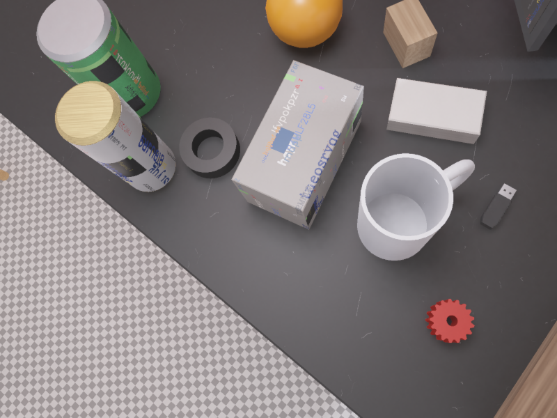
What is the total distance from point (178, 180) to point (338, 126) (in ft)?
0.58

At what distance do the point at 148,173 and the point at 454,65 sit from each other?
0.32 metres

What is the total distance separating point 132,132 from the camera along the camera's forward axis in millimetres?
389

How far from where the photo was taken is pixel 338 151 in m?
0.42

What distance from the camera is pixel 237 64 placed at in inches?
20.14

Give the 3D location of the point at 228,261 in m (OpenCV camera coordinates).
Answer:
(-0.048, 0.050, 0.461)

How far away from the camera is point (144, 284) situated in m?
1.33

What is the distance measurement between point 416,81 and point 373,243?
165 mm

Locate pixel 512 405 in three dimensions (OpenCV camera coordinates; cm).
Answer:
(18.6, 15.6, 38.6)

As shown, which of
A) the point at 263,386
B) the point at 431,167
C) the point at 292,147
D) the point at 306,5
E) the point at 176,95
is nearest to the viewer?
the point at 431,167

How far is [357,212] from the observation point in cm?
45.6

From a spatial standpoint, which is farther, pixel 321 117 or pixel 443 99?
pixel 443 99

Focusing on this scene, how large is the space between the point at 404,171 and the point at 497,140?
128mm

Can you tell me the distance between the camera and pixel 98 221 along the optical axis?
1.40m

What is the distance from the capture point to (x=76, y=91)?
1.218ft

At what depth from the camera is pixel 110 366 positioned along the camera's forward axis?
1289 mm

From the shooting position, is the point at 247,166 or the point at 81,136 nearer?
the point at 81,136
